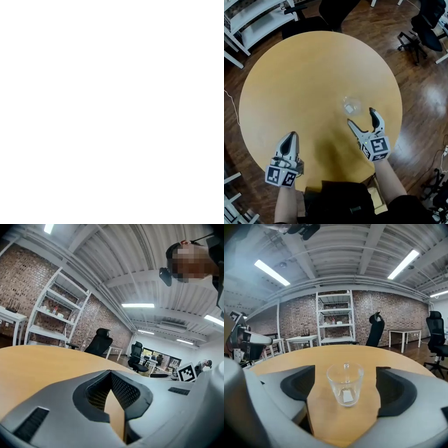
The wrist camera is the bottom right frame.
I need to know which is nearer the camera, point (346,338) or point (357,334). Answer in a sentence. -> Weighing point (346,338) against point (357,334) for camera distance, the nearer is point (346,338).
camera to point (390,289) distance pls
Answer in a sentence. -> Point (390,289) appears at a camera distance of 1.81 m.
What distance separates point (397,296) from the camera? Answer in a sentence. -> The camera is separated from point (397,296) by 1.83 m.
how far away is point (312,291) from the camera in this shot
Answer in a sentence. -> The camera sees point (312,291) at a depth of 2.22 m.
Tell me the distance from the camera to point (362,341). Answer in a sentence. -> Judging by eye, point (362,341) is 2.22 m from the camera.
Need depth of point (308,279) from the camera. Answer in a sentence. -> The camera is separated from point (308,279) by 1.96 m.
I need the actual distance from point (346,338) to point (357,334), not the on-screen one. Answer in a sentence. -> The 3D distance between point (346,338) and point (357,334) comes to 0.61 m.
